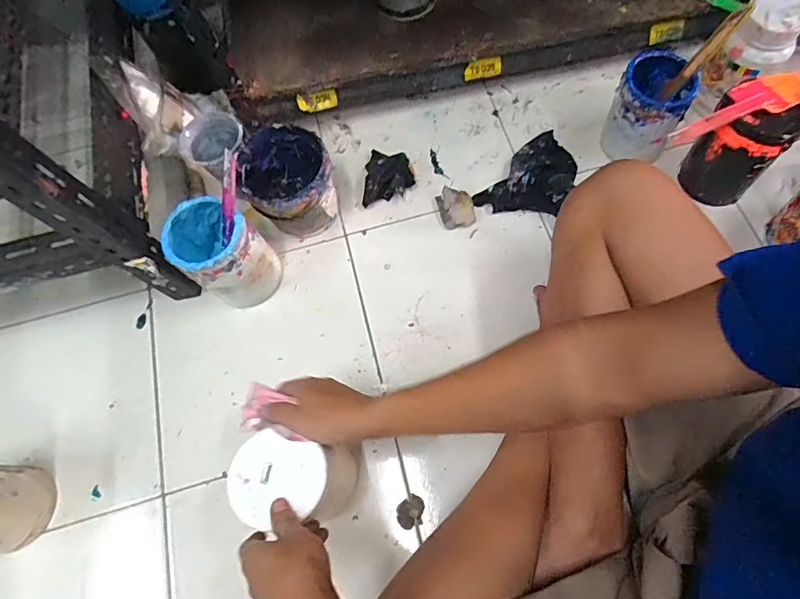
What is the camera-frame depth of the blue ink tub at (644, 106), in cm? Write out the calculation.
Opposite edges: (674, 52), (612, 160)
Real size across the line of sight ≈ 18.9 cm
Size in the image = √((674 − 612)² + (160 − 52)²) = 125 px
Focal length ≈ 470 px
Depth = focal length × real size / size in the image = 470 × 18.9 / 125 = 71.1 cm
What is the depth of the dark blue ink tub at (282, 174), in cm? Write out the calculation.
Opposite edges: (294, 125), (294, 237)
Real size across the line of sight ≈ 16.5 cm
Size in the image = 237 − 125 = 112 px
Depth = focal length × real size / size in the image = 470 × 16.5 / 112 = 69.2 cm
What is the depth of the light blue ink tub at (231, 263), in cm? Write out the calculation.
Opposite edges: (172, 210), (276, 291)
Real size across the line of sight ≈ 18.0 cm
Size in the image = √((276 − 172)² + (291 − 210)²) = 132 px
Depth = focal length × real size / size in the image = 470 × 18.0 / 132 = 64.1 cm
